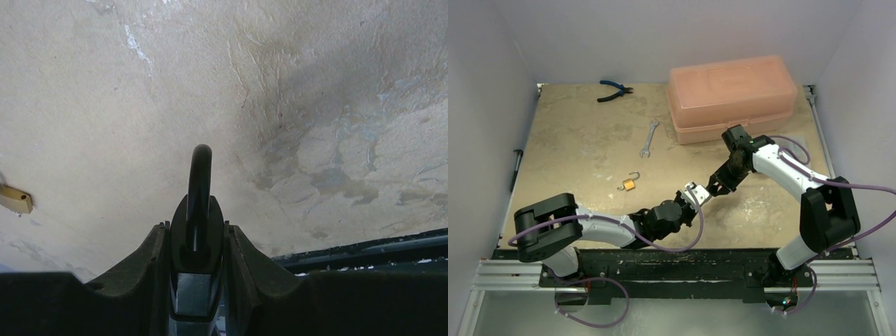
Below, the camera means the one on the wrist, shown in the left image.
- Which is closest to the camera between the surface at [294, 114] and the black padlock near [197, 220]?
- The black padlock near [197, 220].
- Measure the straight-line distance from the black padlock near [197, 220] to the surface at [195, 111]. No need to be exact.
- 9 cm.
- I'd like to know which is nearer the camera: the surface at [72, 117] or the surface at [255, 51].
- The surface at [255, 51].
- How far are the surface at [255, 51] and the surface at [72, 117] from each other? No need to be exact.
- 14 cm.
